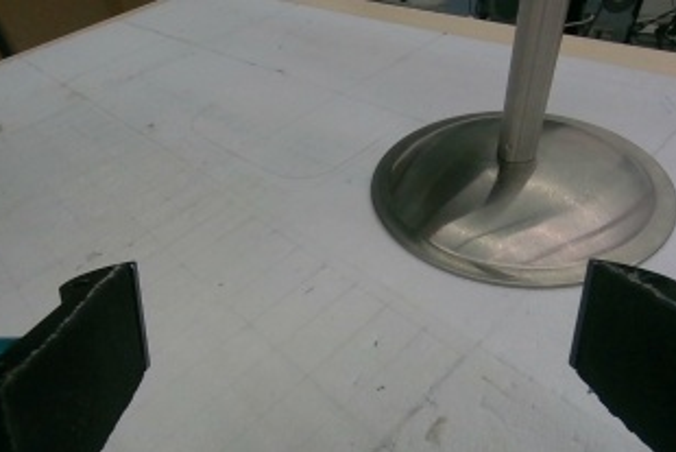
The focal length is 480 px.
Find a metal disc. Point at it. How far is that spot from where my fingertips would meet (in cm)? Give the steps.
Where the fingertips would meet: at (344, 289), depth ≈ 11.2 cm
Metal disc: at (511, 223), depth ≈ 22.3 cm
Forward = object depth - fingertip depth = 22.3 - 11.2 = 11.1 cm
Right of the fingertips ≈ 8.8 cm
Down from the fingertips ≈ -2.4 cm
Distance = √(forward² + right² + down²) = √(11.1² + 8.8² + (-2.4)²) = 14.4 cm
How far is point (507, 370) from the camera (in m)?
0.175
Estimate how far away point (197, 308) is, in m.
0.220
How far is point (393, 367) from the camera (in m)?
0.182
